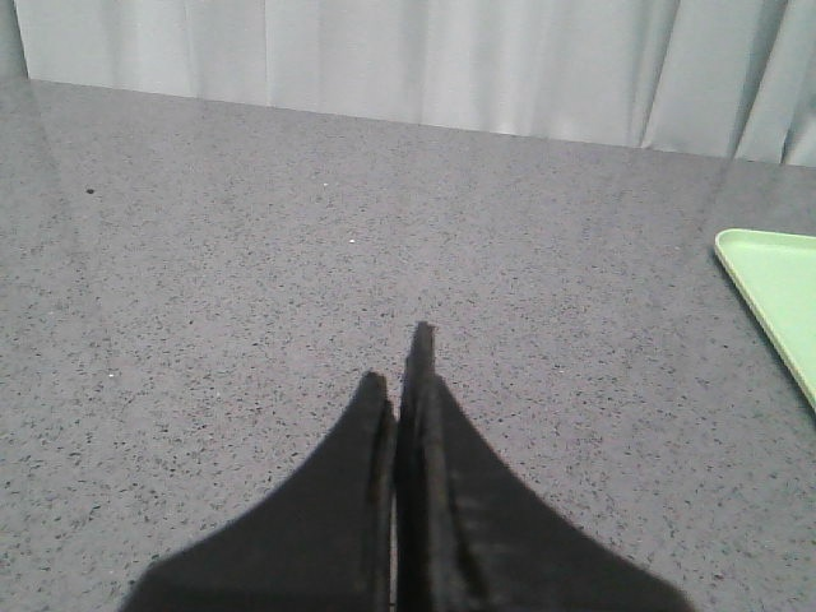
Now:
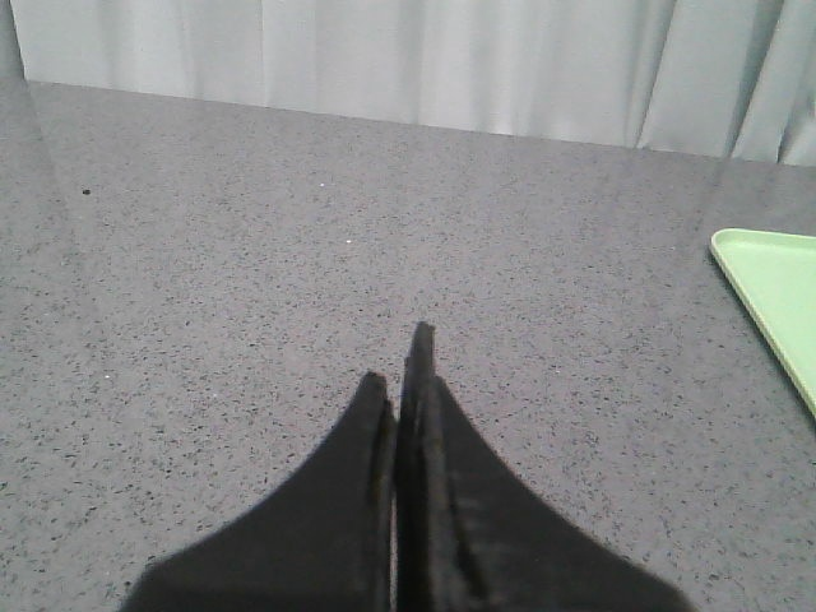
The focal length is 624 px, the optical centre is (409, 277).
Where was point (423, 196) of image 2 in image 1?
[427, 196]
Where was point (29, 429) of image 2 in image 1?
[33, 427]
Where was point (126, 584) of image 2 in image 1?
[131, 583]
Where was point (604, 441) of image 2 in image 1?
[608, 441]
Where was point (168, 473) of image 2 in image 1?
[172, 472]
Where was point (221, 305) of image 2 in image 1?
[224, 304]
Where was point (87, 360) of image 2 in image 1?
[91, 358]
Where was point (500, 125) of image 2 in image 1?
[503, 125]
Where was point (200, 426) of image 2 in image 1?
[204, 425]
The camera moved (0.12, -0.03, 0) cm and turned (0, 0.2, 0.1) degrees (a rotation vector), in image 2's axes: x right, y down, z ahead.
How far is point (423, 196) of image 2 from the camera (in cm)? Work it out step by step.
Same point in image 1: (427, 196)
Lens distortion: small
With the camera's turn undone = (427, 196) rotated by (0, -0.2, -0.1) degrees = (425, 196)
Parallax in x = 425 - 423 = 2 px, too small to triangulate
Estimated depth ≈ 59.2 cm
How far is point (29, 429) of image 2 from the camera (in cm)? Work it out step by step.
Same point in image 1: (33, 427)
Lens distortion: small
With the camera's turn undone = (33, 427) rotated by (0, -0.2, -0.1) degrees = (30, 428)
Parallax in x = 30 - 29 = 1 px, too small to triangulate
Estimated depth ≈ 33.4 cm
